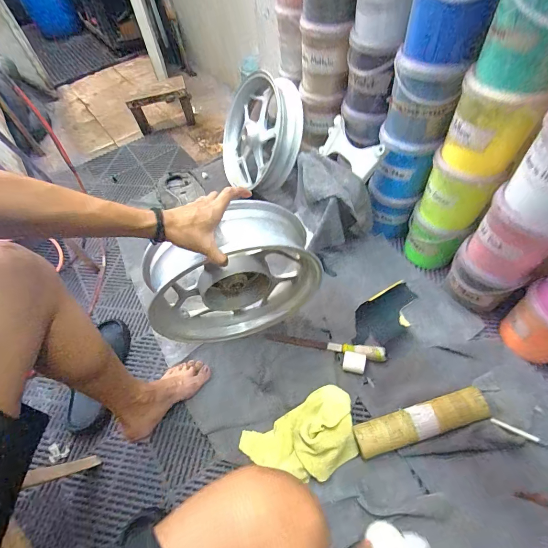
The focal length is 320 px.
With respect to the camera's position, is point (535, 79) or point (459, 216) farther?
point (459, 216)

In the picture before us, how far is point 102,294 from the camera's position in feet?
3.296

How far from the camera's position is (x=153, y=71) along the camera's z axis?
1.995m

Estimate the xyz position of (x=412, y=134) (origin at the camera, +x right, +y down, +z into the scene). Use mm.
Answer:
(329, -330, 751)

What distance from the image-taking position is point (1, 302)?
42.4 centimetres

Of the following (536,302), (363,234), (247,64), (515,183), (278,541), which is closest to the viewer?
(278,541)

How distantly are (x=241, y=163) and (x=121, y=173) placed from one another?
0.551 metres

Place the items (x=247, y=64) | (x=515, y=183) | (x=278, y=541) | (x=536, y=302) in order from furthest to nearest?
1. (x=247, y=64)
2. (x=536, y=302)
3. (x=515, y=183)
4. (x=278, y=541)

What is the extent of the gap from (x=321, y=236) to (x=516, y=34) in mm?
560

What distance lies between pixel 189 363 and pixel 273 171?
0.633 metres

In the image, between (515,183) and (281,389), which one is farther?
(281,389)

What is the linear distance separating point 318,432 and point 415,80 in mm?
764

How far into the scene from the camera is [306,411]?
0.714 metres

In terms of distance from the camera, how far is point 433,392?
0.738 m

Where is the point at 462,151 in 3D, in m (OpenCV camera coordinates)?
(0.401, -0.261, 0.676)

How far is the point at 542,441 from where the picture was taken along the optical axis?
2.199 feet

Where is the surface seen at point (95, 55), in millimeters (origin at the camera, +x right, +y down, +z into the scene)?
(-1259, -1546, 2240)

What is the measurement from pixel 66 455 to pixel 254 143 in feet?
3.336

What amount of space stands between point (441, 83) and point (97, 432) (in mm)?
1097

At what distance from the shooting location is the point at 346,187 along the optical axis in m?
0.844

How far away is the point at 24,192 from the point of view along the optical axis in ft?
1.088

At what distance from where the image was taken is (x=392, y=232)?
3.258ft
